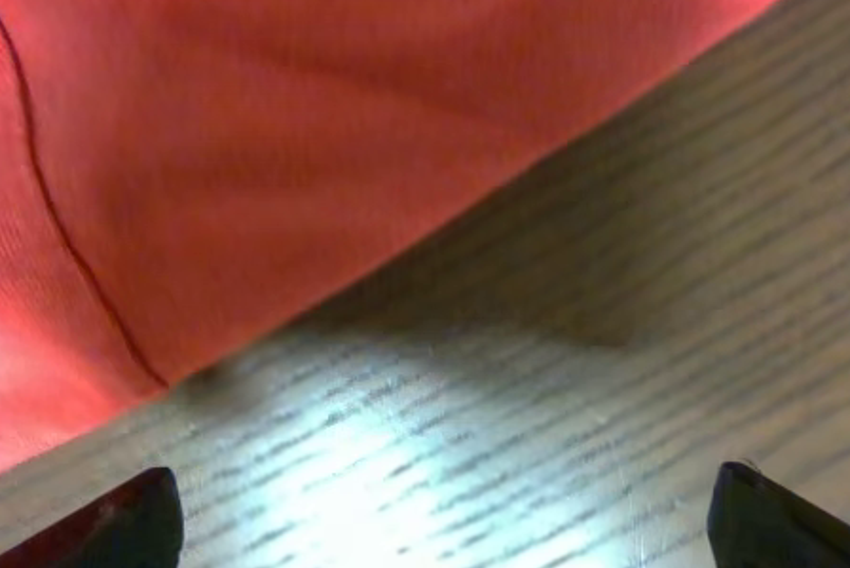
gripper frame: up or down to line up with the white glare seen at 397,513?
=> down
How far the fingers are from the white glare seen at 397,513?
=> 35 mm
